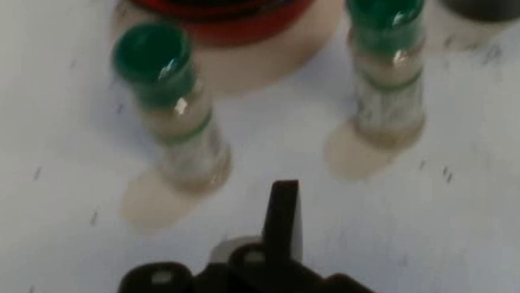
Q: Is the jar at (152, 61) over 16 mm across? Reply YES or NO.
A: YES
Q: For horizontal centring in the photo, must the jar at (152, 61) travel left or right?
A: right
